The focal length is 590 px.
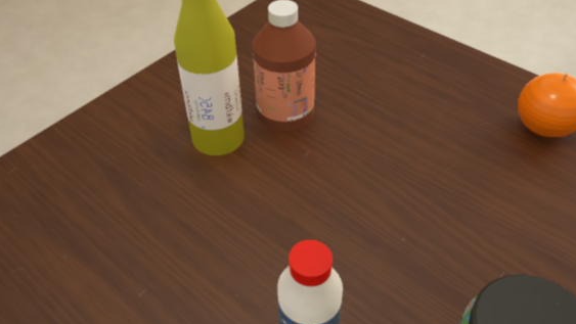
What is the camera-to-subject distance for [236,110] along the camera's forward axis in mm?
623

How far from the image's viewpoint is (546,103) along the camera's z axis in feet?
2.04

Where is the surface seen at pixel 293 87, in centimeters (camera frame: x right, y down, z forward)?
(0.5, -8.0, 63.0)

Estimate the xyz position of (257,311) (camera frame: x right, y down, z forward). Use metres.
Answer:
(-0.027, 0.132, 0.521)

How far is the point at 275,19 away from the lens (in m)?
0.59

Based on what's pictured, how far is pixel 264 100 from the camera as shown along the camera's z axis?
65.3 centimetres

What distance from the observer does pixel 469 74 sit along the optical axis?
740 millimetres

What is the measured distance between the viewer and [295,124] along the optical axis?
2.201 feet

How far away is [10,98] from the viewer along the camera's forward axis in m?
1.95

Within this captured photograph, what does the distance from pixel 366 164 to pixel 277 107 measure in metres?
0.12

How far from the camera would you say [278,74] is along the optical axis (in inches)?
24.23

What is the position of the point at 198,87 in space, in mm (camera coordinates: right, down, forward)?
(-89, -74, 580)

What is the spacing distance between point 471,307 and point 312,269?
0.353 ft

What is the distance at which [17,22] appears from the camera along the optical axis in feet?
7.40
